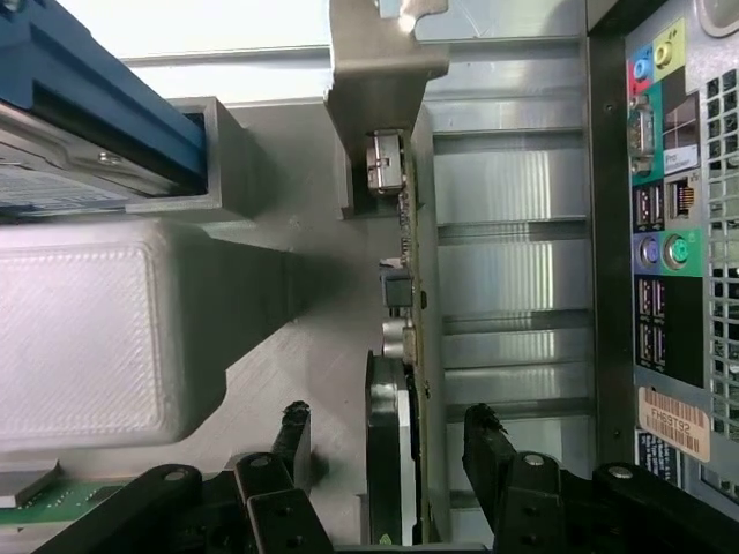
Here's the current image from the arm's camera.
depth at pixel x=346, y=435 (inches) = 7.8
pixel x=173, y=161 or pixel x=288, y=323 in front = pixel x=173, y=161
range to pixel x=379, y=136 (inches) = 4.4
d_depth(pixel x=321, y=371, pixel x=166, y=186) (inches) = 2.1
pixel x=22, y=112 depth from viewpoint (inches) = 3.1
